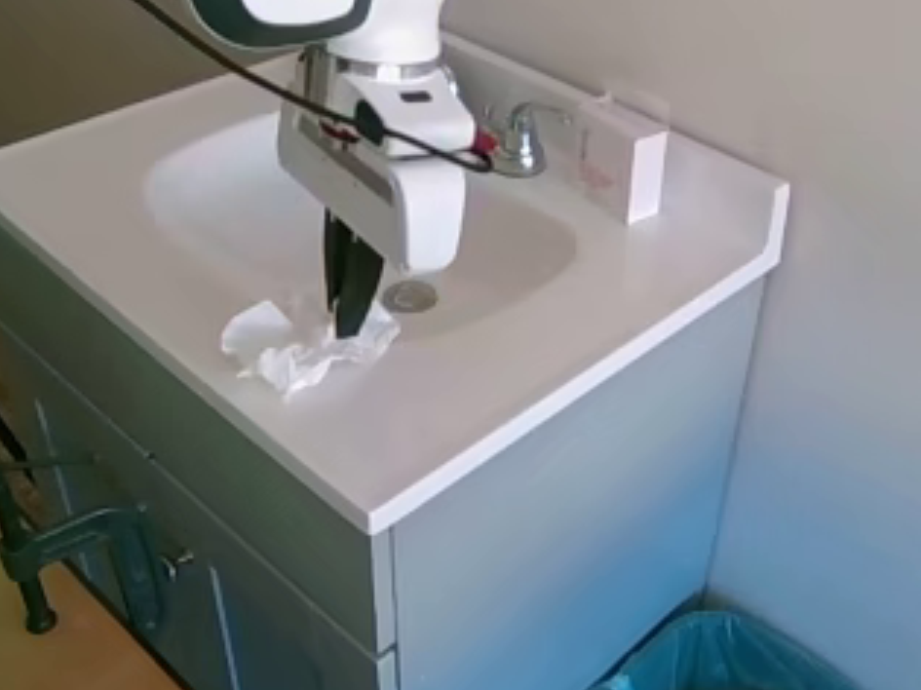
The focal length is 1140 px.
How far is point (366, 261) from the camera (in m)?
0.801
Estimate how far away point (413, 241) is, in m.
0.722
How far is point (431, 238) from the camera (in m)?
0.729
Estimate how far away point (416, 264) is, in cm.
73.3
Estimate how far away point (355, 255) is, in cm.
79.9
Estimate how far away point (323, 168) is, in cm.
80.4
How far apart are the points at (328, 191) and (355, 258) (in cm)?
5.1
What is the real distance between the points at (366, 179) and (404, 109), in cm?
6.9
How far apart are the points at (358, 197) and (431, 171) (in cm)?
7.5
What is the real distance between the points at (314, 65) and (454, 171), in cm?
11.4
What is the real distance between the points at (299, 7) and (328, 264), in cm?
22.7
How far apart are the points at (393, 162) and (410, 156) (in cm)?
1.3
